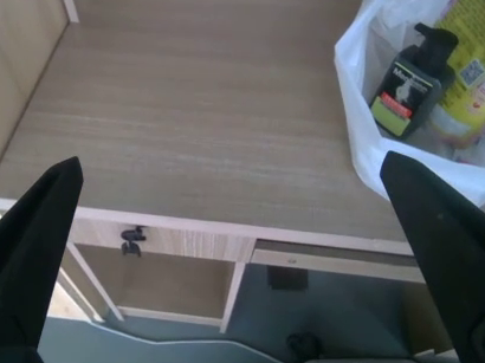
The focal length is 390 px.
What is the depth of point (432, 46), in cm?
38.6
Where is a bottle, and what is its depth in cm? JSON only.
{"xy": [419, 78], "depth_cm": 40.8}
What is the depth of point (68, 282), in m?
0.730
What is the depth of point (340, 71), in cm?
40.9
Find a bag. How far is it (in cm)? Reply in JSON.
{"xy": [408, 0], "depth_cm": 51.9}
